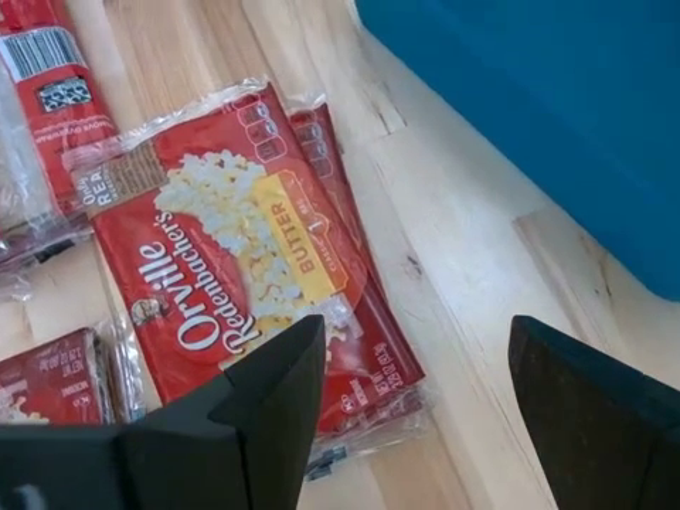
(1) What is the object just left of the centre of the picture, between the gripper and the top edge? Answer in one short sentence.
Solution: It is a red packet of Orville Redenbacher's popcorn.
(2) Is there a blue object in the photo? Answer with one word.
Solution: Yes
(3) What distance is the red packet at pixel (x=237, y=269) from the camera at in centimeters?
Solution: 20.4 cm
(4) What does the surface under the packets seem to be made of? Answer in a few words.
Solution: Light-coloured wood
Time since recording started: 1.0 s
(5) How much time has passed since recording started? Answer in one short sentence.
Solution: 1.0 s has passed since recording started.
